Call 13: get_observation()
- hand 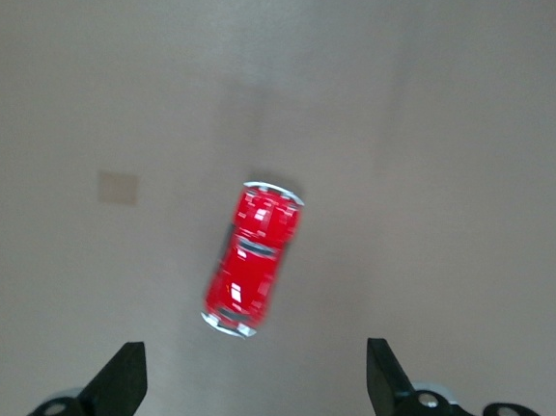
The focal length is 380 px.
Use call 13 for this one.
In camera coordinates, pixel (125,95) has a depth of 0.265 m.
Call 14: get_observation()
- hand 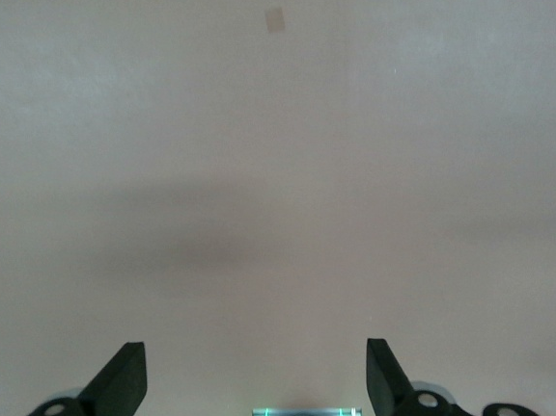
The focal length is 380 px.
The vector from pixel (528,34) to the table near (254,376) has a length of 0.663 m.
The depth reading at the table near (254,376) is 0.658 m.
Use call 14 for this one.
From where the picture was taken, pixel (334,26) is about 0.495 m away.
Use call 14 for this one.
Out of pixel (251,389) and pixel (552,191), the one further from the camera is pixel (251,389).
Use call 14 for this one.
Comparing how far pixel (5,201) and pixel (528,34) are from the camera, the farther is pixel (5,201).
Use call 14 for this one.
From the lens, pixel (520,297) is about 0.581 m away.
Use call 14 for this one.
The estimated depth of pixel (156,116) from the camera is 0.545 m.
